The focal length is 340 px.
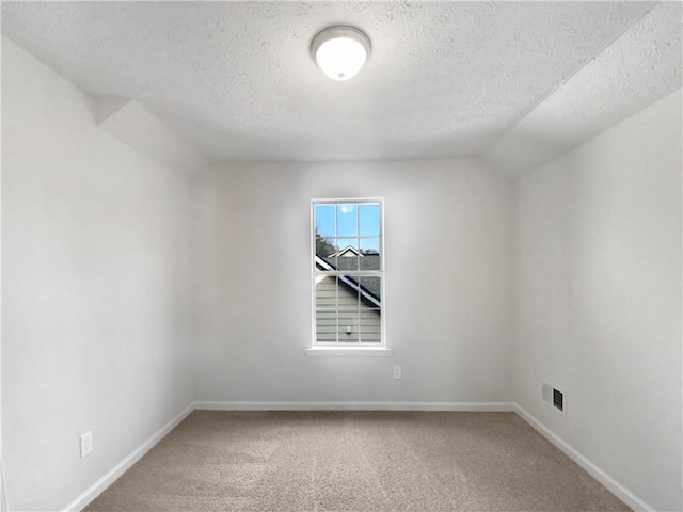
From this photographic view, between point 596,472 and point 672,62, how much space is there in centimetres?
234

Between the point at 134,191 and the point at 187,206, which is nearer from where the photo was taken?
the point at 134,191

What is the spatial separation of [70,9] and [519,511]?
3212 millimetres

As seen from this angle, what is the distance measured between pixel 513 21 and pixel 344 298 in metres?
2.56

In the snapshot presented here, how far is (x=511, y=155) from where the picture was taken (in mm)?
2893

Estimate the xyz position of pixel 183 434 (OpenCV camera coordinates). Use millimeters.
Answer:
(-1307, 1474, 2836)

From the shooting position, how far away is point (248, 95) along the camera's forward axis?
81.3 inches

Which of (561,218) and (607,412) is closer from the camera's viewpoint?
(607,412)

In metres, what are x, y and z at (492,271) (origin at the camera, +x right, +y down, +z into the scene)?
(1.44, 0.15, 3.28)

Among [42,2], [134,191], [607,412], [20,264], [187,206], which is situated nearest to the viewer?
[42,2]

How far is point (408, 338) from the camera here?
3.30 meters

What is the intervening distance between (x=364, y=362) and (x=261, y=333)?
103 cm

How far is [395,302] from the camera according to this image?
3.33 meters

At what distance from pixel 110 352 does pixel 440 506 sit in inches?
87.0

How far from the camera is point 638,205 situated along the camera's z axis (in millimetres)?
1909

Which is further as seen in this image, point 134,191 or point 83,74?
point 134,191

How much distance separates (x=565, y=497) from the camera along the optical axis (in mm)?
2021

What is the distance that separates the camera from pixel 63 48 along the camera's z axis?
5.30 feet

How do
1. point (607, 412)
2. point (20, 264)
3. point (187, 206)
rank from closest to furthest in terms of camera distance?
point (20, 264) < point (607, 412) < point (187, 206)

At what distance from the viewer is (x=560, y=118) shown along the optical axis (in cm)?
218

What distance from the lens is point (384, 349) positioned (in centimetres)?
331

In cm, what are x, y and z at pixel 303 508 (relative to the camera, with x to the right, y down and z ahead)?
(-22, 143, 195)

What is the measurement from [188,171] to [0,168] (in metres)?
1.75
